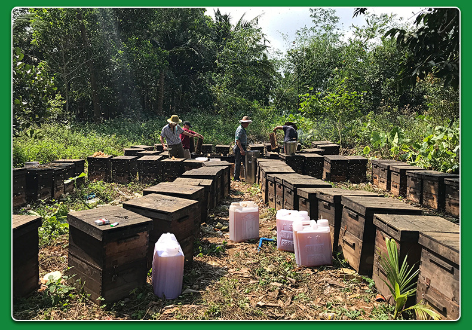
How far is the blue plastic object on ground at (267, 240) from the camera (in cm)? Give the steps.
Endpoints: (257, 249), (275, 239)
True size ≈ 31.0 cm
Size in the image = √((275 - 257)² + (249 - 239)²) = 21 px
Focal length ≈ 340 px
Depth = focal length · true size / size in the image = 340 · 31.0 / 21 = 501.9 cm
